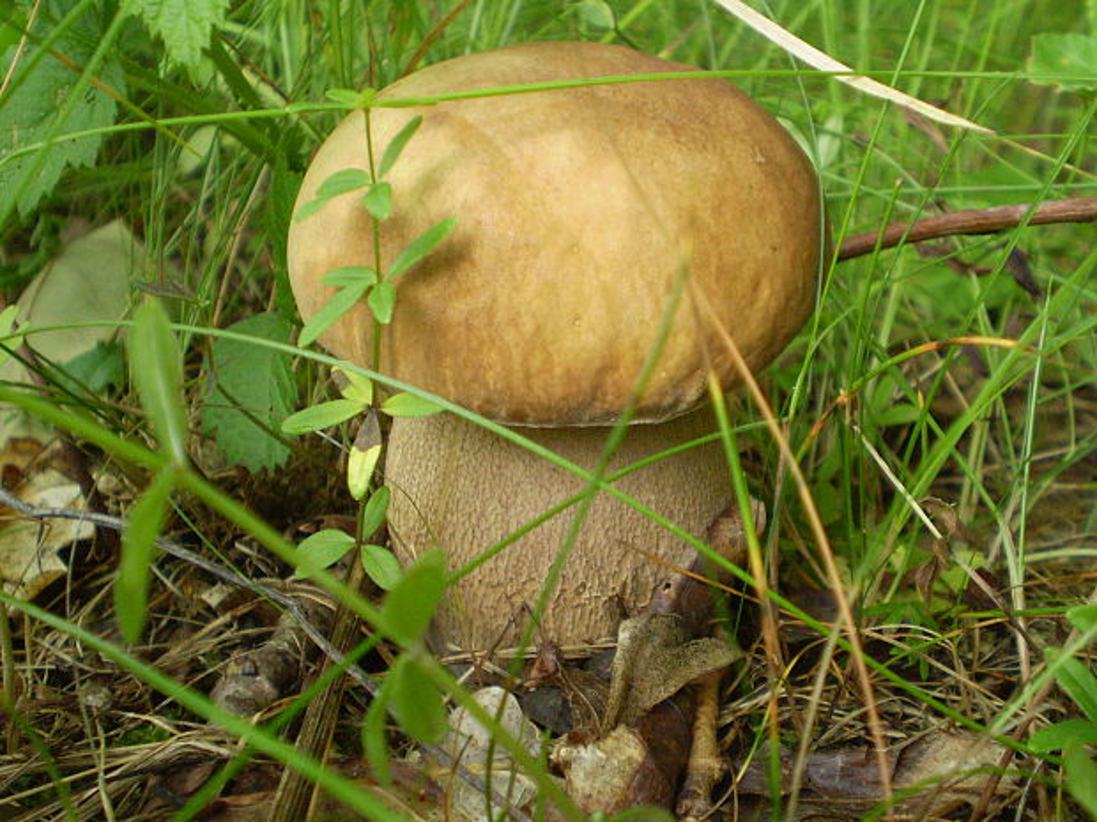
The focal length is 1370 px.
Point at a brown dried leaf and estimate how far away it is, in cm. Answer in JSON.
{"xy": [913, 771], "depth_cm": 23.0}
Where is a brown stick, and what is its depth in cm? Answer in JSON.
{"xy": [970, 223], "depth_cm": 25.2}
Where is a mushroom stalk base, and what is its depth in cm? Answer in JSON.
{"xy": [521, 490], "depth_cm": 25.2}
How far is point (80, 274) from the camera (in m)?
0.327
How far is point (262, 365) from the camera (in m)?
0.276
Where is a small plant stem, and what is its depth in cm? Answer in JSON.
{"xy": [377, 243], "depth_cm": 21.2}
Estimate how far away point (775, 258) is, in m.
0.227
